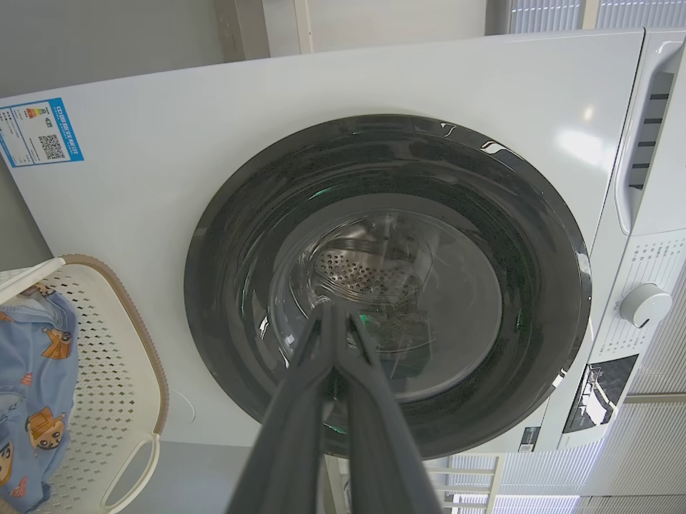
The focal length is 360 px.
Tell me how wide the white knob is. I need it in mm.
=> 48
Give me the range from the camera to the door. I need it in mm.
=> 396
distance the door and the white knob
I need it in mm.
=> 465
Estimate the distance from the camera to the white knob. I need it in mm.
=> 389
